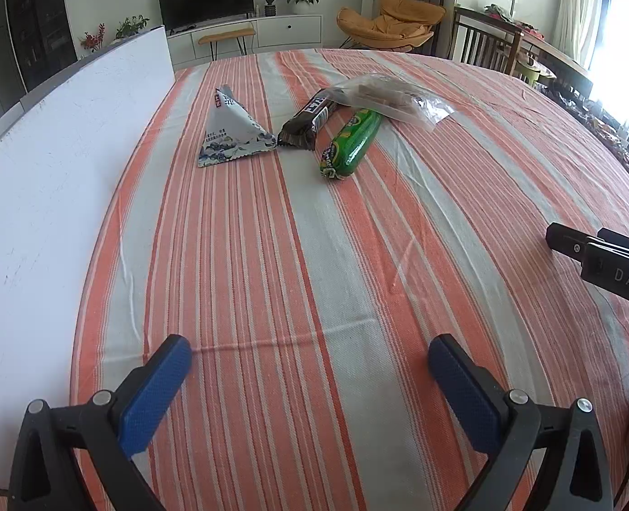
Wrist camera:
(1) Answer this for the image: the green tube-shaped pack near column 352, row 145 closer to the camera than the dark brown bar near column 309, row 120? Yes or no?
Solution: Yes.
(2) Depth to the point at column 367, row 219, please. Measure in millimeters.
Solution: Approx. 154mm.
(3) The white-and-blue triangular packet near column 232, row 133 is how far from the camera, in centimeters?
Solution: Approx. 17.7cm.
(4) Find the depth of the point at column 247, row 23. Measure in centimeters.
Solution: Approx. 175.2cm.
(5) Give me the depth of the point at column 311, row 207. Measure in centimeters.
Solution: Approx. 15.8cm.
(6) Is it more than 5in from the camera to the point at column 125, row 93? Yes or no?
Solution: Yes.
